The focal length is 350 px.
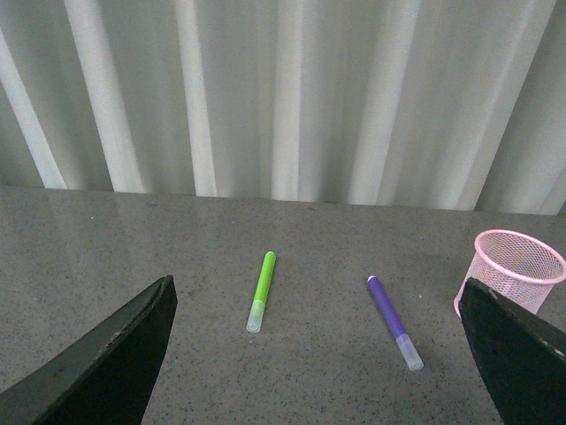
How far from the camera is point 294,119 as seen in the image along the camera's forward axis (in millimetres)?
574

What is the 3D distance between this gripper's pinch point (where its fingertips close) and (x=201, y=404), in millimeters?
286

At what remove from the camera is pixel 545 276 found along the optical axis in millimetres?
402

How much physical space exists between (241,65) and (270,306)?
38.0 cm

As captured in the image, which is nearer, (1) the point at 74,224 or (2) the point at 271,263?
(2) the point at 271,263

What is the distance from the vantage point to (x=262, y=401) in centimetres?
33.2

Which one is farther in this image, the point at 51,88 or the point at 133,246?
the point at 51,88

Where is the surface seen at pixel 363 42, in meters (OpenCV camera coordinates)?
(0.124, -0.268, 0.537)

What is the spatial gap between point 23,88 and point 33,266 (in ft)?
0.94

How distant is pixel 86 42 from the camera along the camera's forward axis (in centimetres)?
51.3

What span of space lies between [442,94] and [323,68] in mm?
214

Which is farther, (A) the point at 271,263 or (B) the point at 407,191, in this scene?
(B) the point at 407,191

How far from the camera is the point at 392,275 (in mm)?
495

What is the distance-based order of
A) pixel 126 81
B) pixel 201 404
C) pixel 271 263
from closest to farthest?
1. pixel 201 404
2. pixel 271 263
3. pixel 126 81

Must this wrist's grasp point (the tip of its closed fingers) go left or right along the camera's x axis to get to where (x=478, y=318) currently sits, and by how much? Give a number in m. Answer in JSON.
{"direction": "right", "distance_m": 0.042}

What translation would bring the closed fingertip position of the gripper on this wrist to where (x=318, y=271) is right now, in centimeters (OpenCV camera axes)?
(4.2, 5.4, 39.5)

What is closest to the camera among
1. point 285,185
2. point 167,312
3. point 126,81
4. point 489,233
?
point 167,312

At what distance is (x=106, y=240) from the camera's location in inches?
21.21

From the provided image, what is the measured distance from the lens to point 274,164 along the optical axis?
0.64 meters

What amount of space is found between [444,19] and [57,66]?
2.020 feet

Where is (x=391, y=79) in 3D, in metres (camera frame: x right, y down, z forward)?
(0.163, -0.208, 0.529)

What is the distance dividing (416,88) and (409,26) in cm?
9.8

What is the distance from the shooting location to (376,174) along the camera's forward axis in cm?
62.7

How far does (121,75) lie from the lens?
0.55 m

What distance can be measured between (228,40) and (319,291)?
0.39 m

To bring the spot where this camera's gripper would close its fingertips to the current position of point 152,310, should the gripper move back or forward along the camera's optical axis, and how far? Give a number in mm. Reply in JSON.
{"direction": "back", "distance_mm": 19}

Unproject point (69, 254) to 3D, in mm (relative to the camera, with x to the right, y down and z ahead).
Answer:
(-309, 54, 508)
